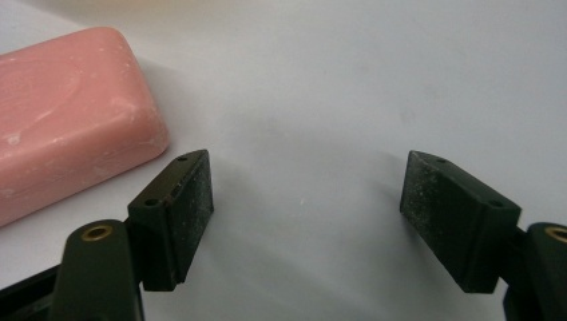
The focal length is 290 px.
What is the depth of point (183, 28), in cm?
14.8
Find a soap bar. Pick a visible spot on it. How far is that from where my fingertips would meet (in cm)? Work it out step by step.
Where the fingertips would meet: pixel (306, 177), depth ≈ 11.2 cm
Soap bar: pixel (83, 130), depth ≈ 8.8 cm
Forward = object depth - fingertip depth = 8.8 - 11.2 = -2.4 cm
Right of the fingertips ≈ -6.9 cm
Down from the fingertips ≈ -1.6 cm
Straight-line distance = √(forward² + right² + down²) = √((-2.4)² + (-6.9)² + (-1.6)²) = 7.5 cm
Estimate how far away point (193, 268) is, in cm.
9.6
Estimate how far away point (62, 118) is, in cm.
8.8
